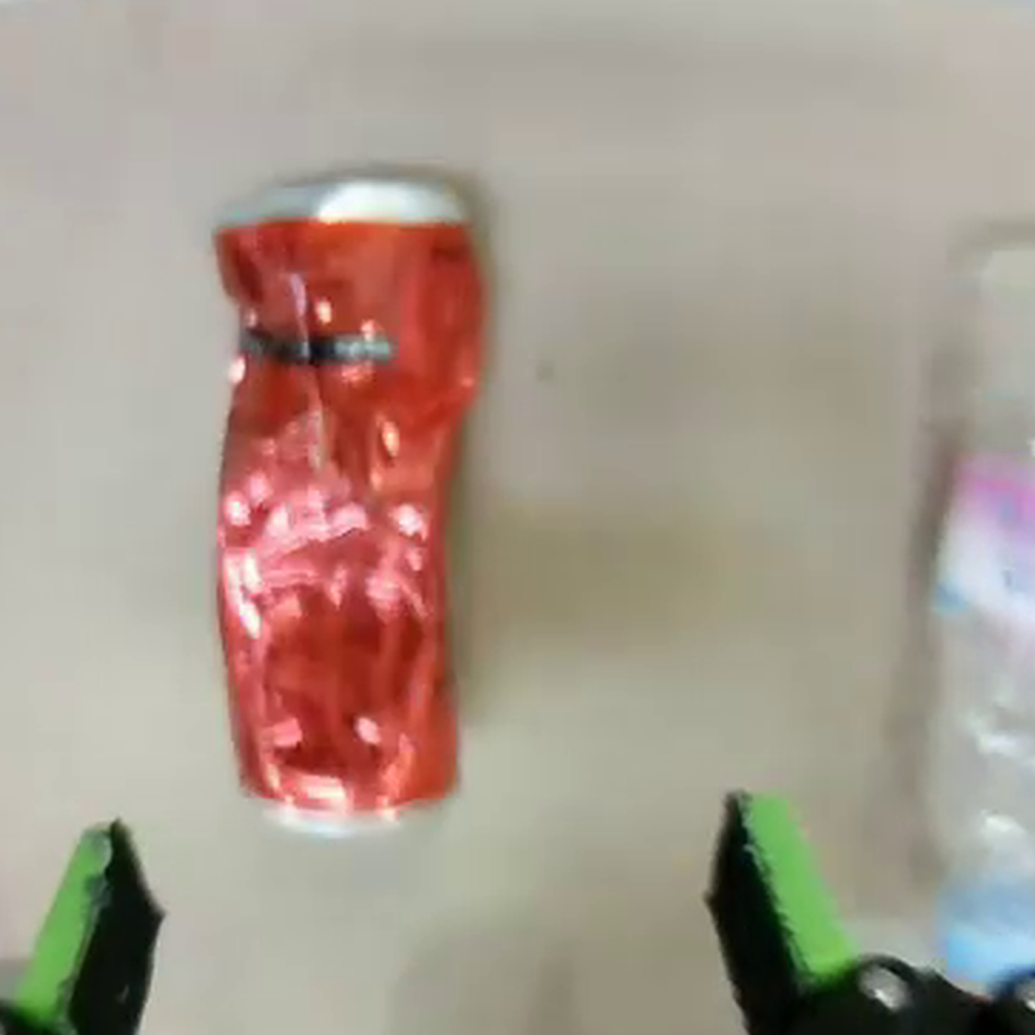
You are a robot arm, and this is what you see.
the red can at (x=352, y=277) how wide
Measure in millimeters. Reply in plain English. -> The red can at (x=352, y=277) has a width of 45mm.
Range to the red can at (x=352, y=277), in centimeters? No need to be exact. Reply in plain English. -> The distance between the lens and the red can at (x=352, y=277) is 18cm.
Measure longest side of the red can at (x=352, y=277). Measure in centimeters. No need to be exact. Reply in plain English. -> Measured end to end, the red can at (x=352, y=277) is approximately 13cm.
